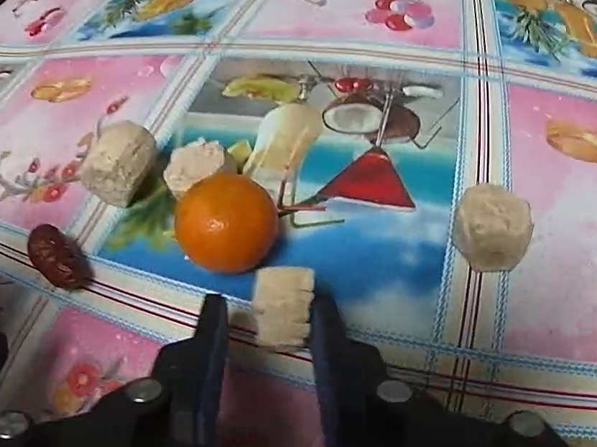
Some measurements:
Any idea how wide the orange is? Reply in plain English.

Edge to edge, the orange spans 31 mm.

The orange at (228, 219) to the beige crumbly chunk at (124, 154), how far? Reply in plain English.

The vector from the orange at (228, 219) to the beige crumbly chunk at (124, 154) has a length of 57 mm.

Tell me the distance from the viewpoint to the beige crumbly chunk at (124, 154). Reply in plain English.

The estimated depth of the beige crumbly chunk at (124, 154) from the camera is 159 mm.

